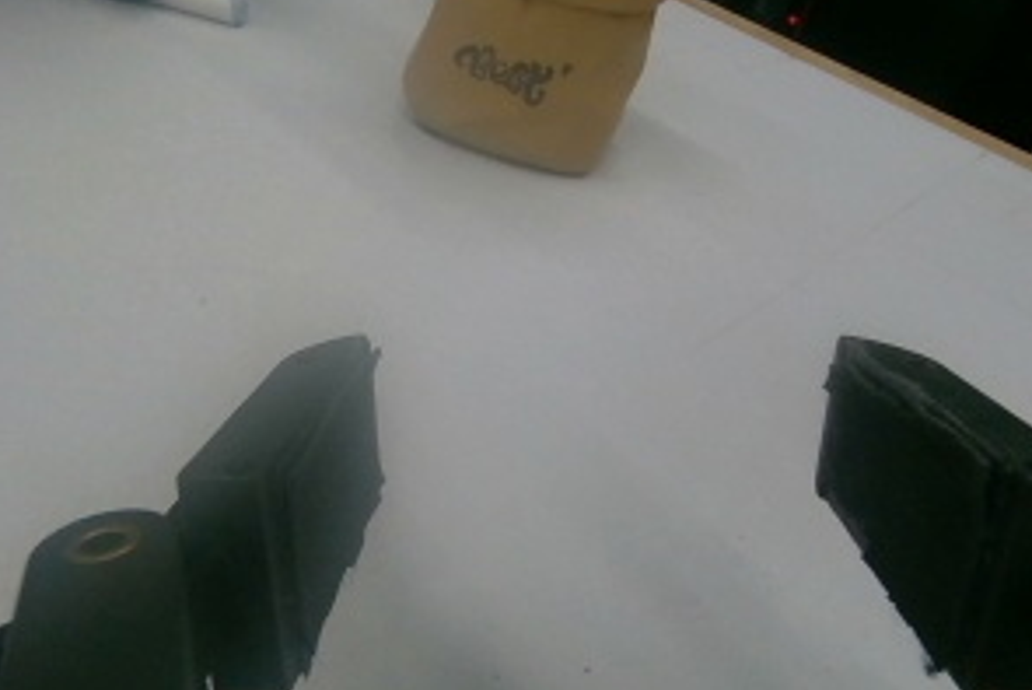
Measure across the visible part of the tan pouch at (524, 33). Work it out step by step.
Actual size: about 7.2 cm
Opposite edges: (435, 5), (642, 71)
Size in the image = sqrt((642 - 435)^2 + (71 - 5)^2) = 217 px
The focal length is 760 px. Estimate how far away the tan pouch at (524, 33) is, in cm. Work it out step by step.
Distance = focal length * actual size / size in the image = 760 * 7.2 / 217 = 25.2 cm
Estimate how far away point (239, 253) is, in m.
0.203
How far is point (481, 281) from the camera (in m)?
0.217
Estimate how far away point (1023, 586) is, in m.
0.071
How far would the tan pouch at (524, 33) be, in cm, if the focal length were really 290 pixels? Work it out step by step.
Distance = focal length * actual size / size in the image = 290 * 7.2 / 217 = 9.6 cm
